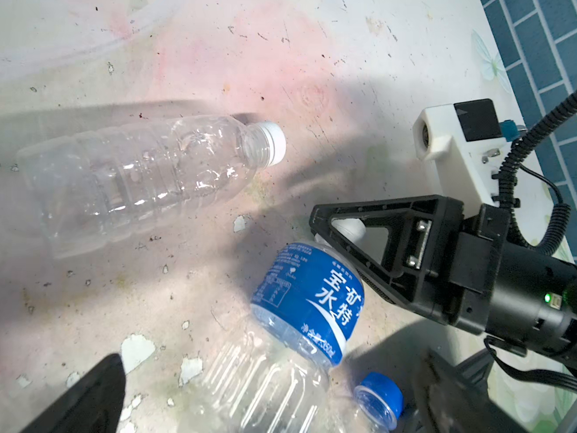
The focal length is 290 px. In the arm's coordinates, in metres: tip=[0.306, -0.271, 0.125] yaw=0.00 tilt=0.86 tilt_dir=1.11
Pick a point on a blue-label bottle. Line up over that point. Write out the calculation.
Blue-label bottle: pixel (309, 302)
Spot straight below the gripper: (182, 325)
Error right in the image ≈ 0.056 m
Error up in the image ≈ 0.013 m
Image right, in the arm's axes = (cos(yaw), sin(yaw)) = (cos(0.00), sin(0.00)) = (1.000, 0.000)
Image up, in the arm's axes = (-sin(yaw), cos(yaw)) = (0.000, 1.000)
Move = error right · image right + error up · image up = 0.056 · (1.000, 0.000) + 0.013 · (0.000, 1.000) = (0.056, 0.013) m
Goal = tip + move = (0.306, -0.271) + (0.056, 0.013) = (0.362, -0.258) m
Length of the move = √(0.056² + 0.013²) = 0.057 m
Lined up already (within 0.02 m)? 0.057 ≥ 0.02, so no
